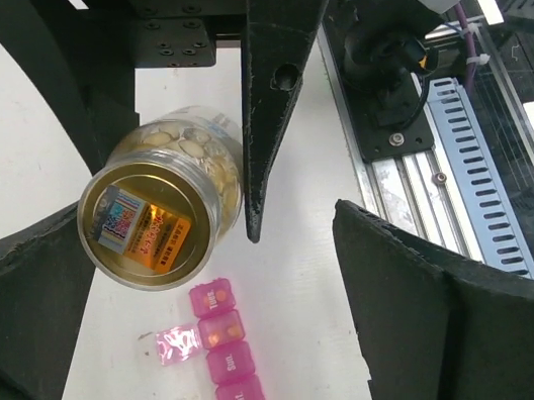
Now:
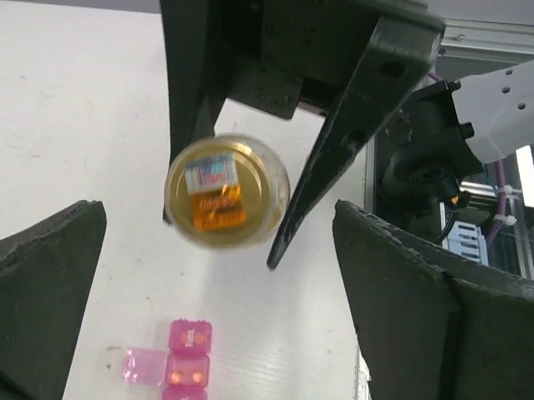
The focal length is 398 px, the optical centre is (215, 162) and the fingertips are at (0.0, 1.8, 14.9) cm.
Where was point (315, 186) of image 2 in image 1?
[264, 141]
